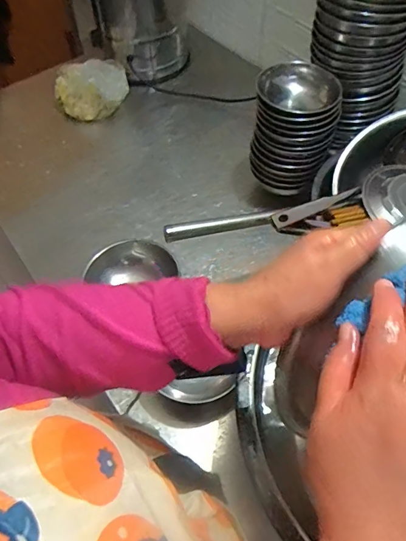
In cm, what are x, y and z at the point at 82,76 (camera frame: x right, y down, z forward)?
(-29.1, -46.6, 102.8)

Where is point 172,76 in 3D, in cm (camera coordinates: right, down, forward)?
(-8.4, -54.5, 119.8)

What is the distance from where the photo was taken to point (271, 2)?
3.529ft

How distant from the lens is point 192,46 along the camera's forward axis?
1.16 m

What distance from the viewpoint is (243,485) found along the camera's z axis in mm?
638

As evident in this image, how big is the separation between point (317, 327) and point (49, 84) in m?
1.03

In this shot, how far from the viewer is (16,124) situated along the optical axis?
111.5cm

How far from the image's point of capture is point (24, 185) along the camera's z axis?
1000 mm

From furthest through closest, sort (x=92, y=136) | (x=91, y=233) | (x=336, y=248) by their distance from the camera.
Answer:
(x=92, y=136), (x=91, y=233), (x=336, y=248)

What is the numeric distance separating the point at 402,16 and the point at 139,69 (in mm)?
695

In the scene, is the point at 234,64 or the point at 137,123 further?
the point at 234,64

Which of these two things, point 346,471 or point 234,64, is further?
point 234,64

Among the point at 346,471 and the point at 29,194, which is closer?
the point at 346,471

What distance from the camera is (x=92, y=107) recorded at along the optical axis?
1.07 meters

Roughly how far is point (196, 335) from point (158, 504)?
113 mm

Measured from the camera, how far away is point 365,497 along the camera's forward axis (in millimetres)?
244

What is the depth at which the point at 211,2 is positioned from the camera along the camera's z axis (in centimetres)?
121.8

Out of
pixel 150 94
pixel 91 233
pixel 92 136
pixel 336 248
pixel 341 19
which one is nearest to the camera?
pixel 336 248

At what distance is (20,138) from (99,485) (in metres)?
1.06

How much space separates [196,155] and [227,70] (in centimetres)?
37.5

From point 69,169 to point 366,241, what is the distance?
33.73 inches

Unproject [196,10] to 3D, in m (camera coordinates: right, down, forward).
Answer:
(-0.019, -0.783, 1.287)

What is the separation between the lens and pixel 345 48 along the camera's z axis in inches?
29.39
